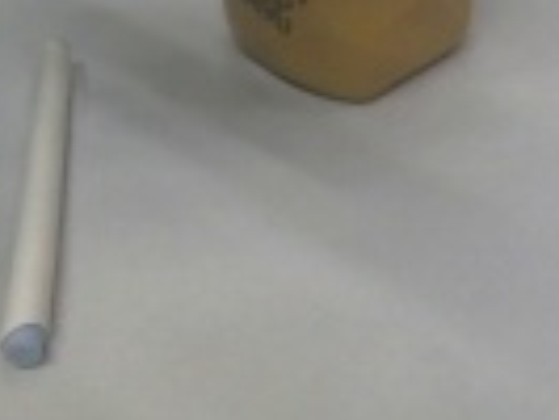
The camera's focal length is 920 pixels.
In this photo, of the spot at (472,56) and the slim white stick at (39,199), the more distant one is the spot at (472,56).
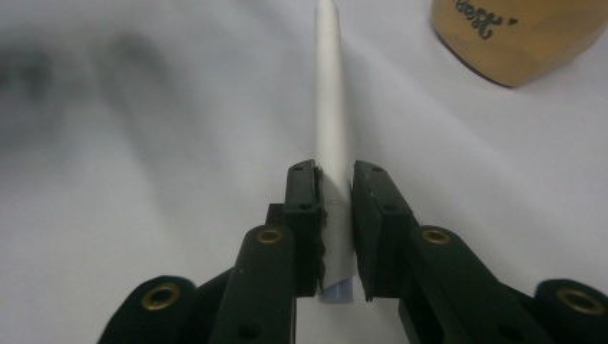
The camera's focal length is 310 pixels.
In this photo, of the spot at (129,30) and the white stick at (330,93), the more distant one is the spot at (129,30).
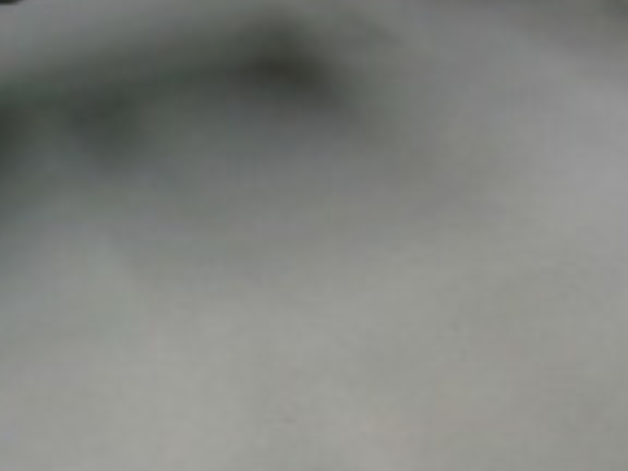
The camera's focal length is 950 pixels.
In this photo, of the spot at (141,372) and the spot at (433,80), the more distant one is the spot at (433,80).
